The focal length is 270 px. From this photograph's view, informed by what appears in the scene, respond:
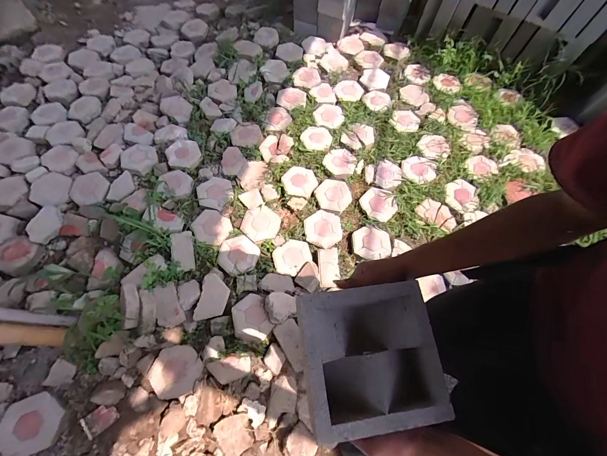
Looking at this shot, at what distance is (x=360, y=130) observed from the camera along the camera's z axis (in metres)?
1.802

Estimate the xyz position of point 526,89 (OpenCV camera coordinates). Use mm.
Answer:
(1600, -990, 1937)

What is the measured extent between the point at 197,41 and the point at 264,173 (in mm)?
1423

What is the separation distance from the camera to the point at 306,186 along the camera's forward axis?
1.600 metres

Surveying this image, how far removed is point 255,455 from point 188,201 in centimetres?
124.4

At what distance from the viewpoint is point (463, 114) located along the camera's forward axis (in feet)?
6.294

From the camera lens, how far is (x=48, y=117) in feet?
5.792

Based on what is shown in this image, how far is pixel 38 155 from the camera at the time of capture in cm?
165.7

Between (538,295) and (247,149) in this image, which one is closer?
(538,295)

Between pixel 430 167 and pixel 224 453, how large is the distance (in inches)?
70.54

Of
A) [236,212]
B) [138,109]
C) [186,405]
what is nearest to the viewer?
[186,405]

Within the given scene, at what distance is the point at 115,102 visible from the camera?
183.9cm

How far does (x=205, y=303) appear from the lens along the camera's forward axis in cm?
126.9

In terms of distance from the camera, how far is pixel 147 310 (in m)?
1.236

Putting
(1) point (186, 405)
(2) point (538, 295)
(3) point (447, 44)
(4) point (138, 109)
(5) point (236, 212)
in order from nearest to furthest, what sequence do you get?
(2) point (538, 295) < (1) point (186, 405) < (5) point (236, 212) < (4) point (138, 109) < (3) point (447, 44)

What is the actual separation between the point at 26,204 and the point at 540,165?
9.968 ft

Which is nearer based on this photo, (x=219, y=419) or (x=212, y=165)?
(x=219, y=419)

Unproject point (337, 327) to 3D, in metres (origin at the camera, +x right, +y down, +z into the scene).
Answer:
(0.056, 0.162, 0.441)

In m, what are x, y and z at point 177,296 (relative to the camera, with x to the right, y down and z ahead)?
(-0.613, 0.331, 1.314)

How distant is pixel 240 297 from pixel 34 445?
915mm

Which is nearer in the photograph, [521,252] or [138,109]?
[521,252]

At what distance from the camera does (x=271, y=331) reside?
1.234 metres

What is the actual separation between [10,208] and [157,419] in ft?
4.689
